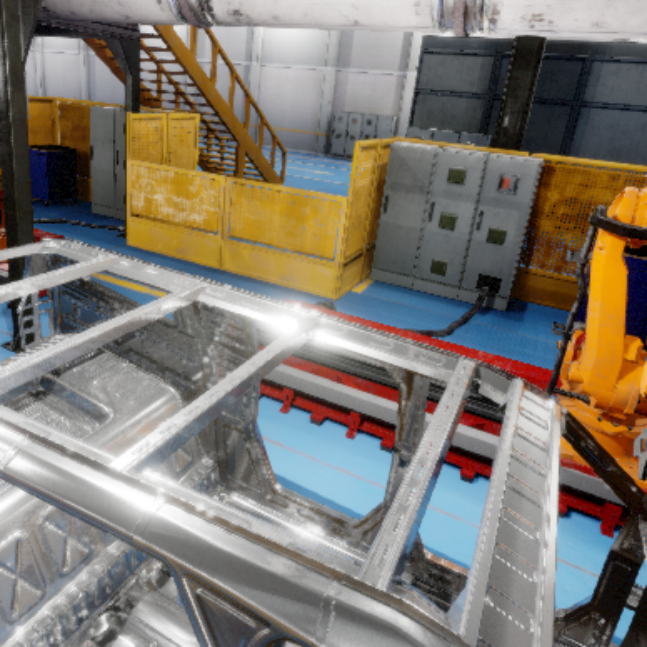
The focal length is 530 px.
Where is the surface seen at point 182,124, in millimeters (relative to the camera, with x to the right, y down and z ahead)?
(-2688, -3789, 9558)

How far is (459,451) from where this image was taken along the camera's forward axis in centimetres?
459

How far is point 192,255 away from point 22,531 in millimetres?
6743

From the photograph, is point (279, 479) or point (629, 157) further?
point (629, 157)

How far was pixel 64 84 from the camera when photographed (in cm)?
3077

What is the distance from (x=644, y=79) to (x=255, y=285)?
10.8 meters

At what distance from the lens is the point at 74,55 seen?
2981 cm

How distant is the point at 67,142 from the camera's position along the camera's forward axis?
11450mm

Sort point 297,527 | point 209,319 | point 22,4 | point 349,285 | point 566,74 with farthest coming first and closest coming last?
point 566,74, point 349,285, point 22,4, point 297,527, point 209,319

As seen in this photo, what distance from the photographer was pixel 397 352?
7.31 ft

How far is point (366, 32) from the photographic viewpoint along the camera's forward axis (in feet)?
76.5

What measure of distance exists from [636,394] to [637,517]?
1605 millimetres

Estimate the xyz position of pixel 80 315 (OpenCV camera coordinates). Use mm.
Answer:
(-1600, -57, 3360)

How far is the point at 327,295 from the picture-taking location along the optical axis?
7860mm

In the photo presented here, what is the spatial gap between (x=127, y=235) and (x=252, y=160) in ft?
16.8

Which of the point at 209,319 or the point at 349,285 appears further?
the point at 349,285

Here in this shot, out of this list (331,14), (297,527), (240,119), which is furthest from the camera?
(240,119)

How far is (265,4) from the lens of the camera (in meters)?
3.50

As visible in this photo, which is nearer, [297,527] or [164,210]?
[297,527]

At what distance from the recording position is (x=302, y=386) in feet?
15.9

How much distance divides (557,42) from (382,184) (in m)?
7.83

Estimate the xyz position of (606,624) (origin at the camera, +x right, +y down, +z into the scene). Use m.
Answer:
(1.21, 1.29, 2.61)

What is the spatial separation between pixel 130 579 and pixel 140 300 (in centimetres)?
476
